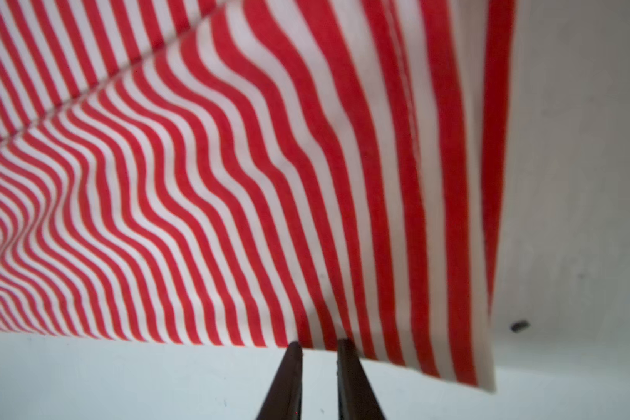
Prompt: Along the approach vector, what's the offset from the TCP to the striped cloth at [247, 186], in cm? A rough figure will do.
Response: 2

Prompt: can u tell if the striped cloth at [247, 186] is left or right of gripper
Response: left

